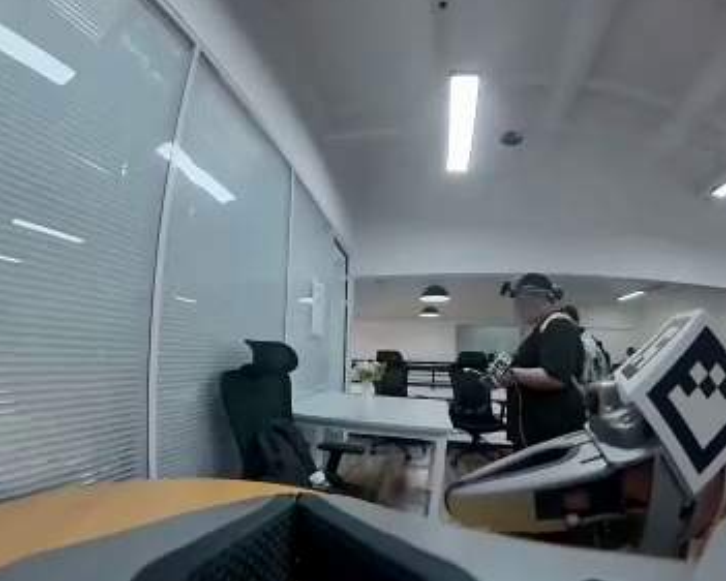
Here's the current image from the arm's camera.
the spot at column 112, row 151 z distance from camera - 72.4 cm
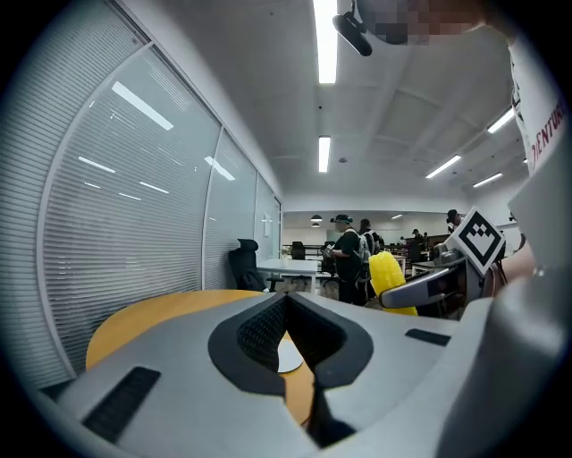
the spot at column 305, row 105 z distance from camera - 210.5 cm
